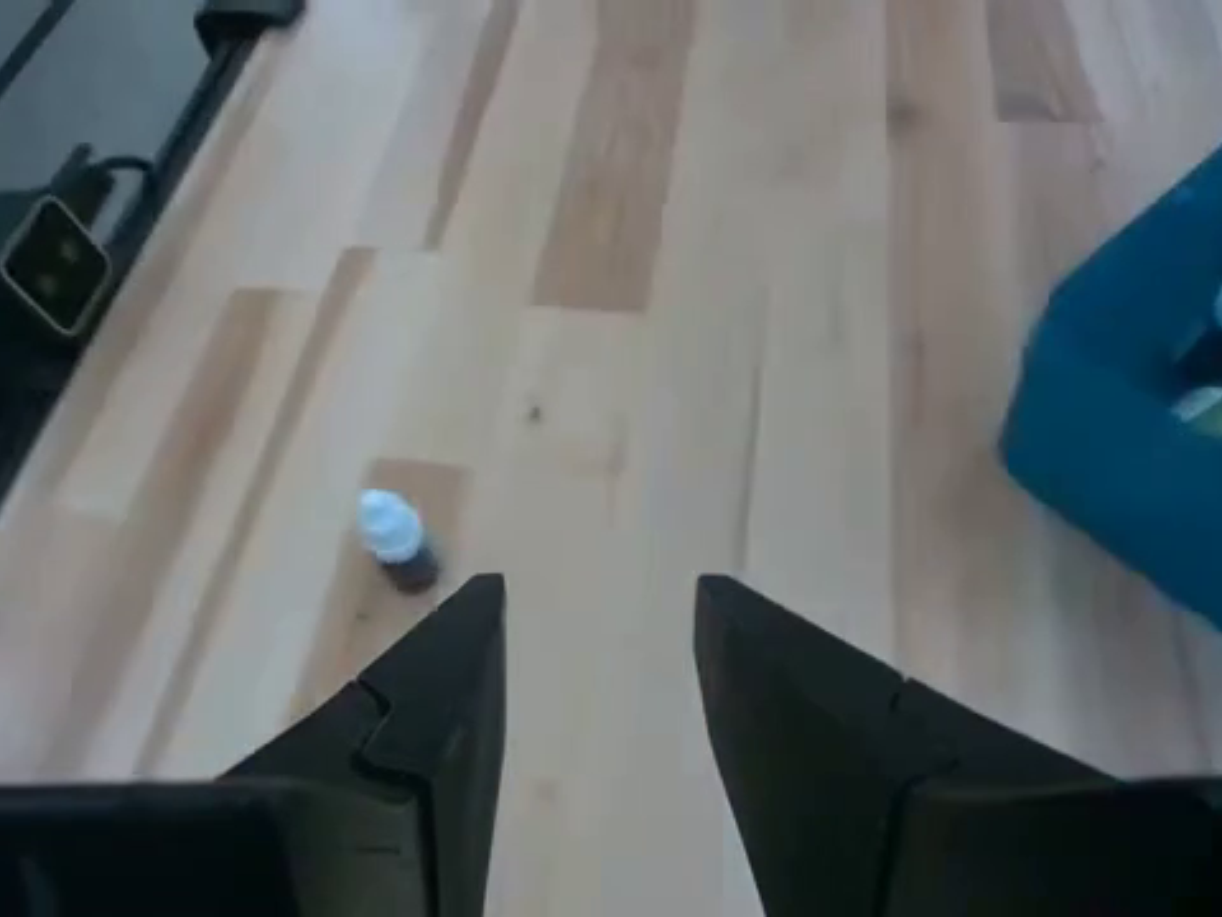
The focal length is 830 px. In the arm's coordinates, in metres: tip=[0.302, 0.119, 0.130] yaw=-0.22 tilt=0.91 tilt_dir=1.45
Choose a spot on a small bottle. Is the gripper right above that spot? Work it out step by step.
Small bottle: at (395, 538)
Where the gripper would land: (620, 797)
Offset right in the picture ≈ -0.062 m
Offset up in the picture ≈ 0.067 m
Picture right, in the arm's axes = (cos(yaw), sin(yaw)) = (cos(-0.22), sin(-0.22)) = (0.976, -0.218)
Picture up, in the arm's axes = (-sin(yaw), cos(yaw)) = (0.218, 0.976)
Move = offset right × picture right + offset up × picture up = -0.062 × (0.976, -0.218) + 0.067 × (0.218, 0.976) = (-0.046, 0.079) m
Target = tip + move = (0.302, 0.119) + (-0.046, 0.079) = (0.256, 0.198) m
Length of the move = √((-0.046)² + 0.079²) = 0.091 m
Lined up (within 0.02 m)? 0.091 ≥ 0.02, so no
